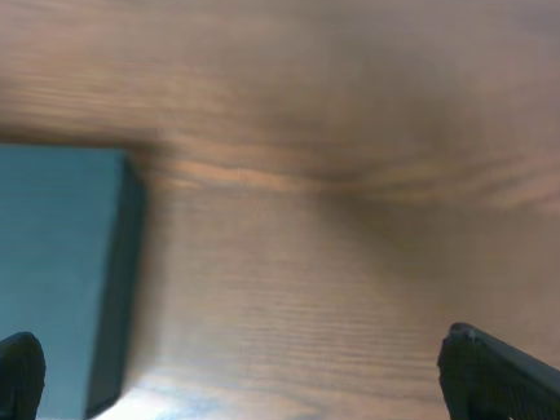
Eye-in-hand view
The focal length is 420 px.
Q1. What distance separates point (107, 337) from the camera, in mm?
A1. 285 millimeters

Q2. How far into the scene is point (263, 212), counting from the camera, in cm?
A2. 37.9 centimeters

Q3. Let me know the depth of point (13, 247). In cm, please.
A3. 26.9 centimeters

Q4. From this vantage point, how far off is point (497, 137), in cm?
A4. 42.0 centimeters

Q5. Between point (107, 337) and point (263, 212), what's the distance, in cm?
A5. 16.6 centimeters

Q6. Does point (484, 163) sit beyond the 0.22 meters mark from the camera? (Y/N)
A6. Y

